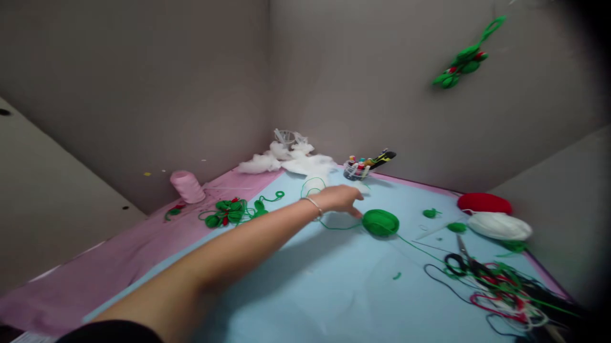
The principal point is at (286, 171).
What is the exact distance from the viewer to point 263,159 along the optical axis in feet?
1.61

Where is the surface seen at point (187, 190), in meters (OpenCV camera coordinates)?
(-0.237, 0.060, 0.360)

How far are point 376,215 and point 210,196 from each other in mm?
420

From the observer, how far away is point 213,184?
0.47 metres

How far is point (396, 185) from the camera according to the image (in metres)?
0.50

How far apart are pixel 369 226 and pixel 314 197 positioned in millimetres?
185

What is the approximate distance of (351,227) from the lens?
1.171 feet

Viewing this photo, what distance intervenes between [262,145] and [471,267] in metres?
0.75

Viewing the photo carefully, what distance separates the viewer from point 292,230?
0.22m

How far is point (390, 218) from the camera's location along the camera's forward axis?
31.2cm

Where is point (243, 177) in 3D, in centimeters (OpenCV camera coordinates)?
(-14.4, 2.7, 51.1)

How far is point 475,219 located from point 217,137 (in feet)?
3.17

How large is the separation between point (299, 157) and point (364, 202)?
27.8 centimetres

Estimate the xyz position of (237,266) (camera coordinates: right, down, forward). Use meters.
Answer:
(-0.055, 0.144, 0.171)

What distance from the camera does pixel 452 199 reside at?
18.25 inches

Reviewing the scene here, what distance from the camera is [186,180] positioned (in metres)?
0.34

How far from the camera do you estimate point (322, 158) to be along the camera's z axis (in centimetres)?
55.8

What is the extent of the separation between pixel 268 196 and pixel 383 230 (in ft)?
0.93
